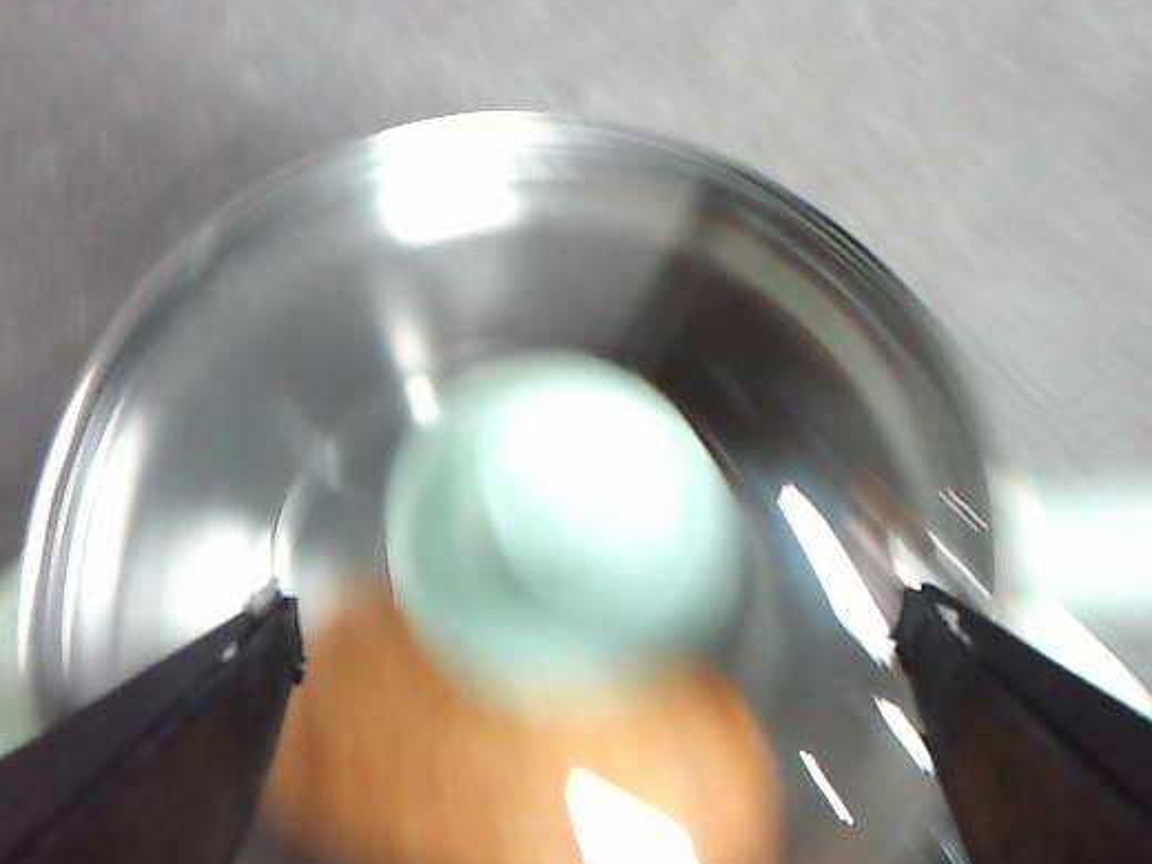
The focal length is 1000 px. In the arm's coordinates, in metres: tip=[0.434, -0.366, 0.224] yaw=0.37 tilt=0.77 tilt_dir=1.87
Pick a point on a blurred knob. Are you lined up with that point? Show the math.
Blurred knob: at (566, 521)
Where the gripper would land if lowered vertically: (599, 646)
Error right in the picture ≈ -0.005 m
Error up in the picture ≈ 0.015 m
Picture right, in the arm's axes = (cos(yaw), sin(yaw)) = (cos(0.37), sin(0.37)) = (0.932, 0.362)
Picture up, in the arm's axes = (-sin(yaw), cos(yaw)) = (-0.362, 0.932)
Move = error right × picture right + error up × picture up = -0.005 × (0.932, 0.362) + 0.015 × (-0.362, 0.932) = (-0.010, 0.012) m
Target = tip + move = (0.434, -0.366) + (-0.010, 0.012) = (0.424, -0.354) m
Distance to move = √((-0.010)² + 0.012²) = 0.016 m
Lined up (within 0.02 m)? 0.016 < 0.02, so yes
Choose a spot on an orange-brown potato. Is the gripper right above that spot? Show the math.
Orange-brown potato: at (528, 767)
Where the gripper would land if lowered vertically: (599, 646)
Error right in the picture ≈ -0.010 m
Error up in the picture ≈ -0.014 m
Picture right, in the arm's axes = (cos(yaw), sin(yaw)) = (cos(0.37), sin(0.37)) = (0.932, 0.362)
Picture up, in the arm's axes = (-sin(yaw), cos(yaw)) = (-0.362, 0.932)
Move = error right × picture right + error up × picture up = -0.010 × (0.932, 0.362) + (-0.014) × (-0.362, 0.932) = (-0.004, -0.017) m
Target = tip + move = (0.434, -0.366) + (-0.004, -0.017) = (0.430, -0.383) m
Distance to move = √((-0.004)² + (-0.017)²) = 0.017 m
Lined up (within 0.02 m)? 0.017 < 0.02, so yes
